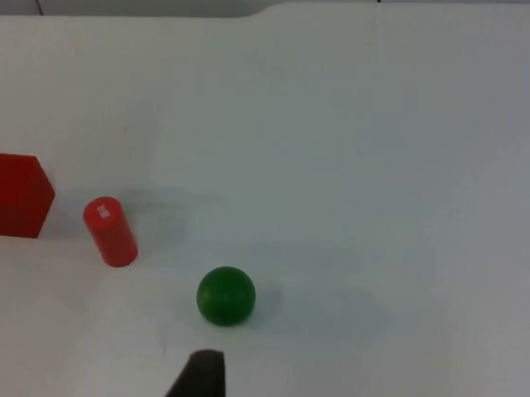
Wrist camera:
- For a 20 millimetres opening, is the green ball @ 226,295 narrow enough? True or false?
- false
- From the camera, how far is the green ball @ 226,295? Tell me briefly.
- It's 410 millimetres away.
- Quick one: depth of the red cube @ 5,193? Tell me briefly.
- That's 453 millimetres.
